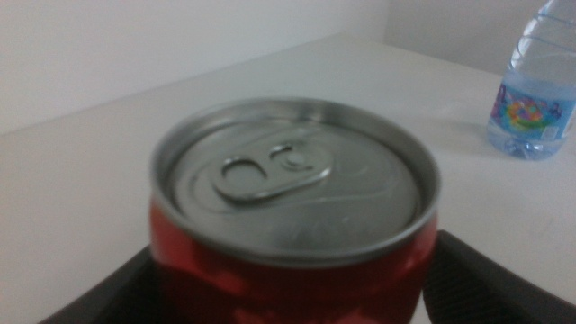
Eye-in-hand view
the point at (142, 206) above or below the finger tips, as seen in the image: above
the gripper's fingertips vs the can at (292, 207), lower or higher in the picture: lower
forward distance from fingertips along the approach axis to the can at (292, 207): 13 cm
